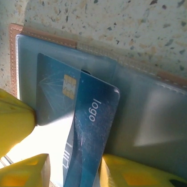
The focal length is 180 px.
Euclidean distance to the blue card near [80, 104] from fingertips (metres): 0.031
